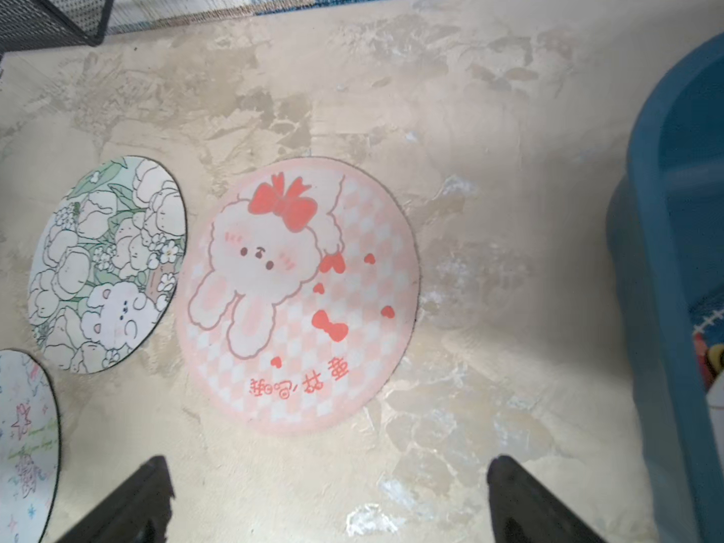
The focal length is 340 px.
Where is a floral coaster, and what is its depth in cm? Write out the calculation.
Pixel: (108, 256)
Opposite edges: (78, 372), (135, 156)
Span in pixels = √((135 − 78)² + (372 − 156)²) = 223 px
Real span ≈ 18.3 cm
Depth = focal length × real span / span in pixels = 340 × 18.3 / 223 = 27.9 cm
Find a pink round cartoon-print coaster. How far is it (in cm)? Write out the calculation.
Pixel: (300, 273)
Opposite edges: (225, 411), (373, 179)
Span in pixels = √((373 − 225)² + (411 − 179)²) = 275 px
Real span ≈ 17.7 cm
Depth = focal length × real span / span in pixels = 340 × 17.7 / 275 = 21.9 cm
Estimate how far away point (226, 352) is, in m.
0.238
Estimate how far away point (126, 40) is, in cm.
36.6
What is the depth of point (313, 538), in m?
0.196
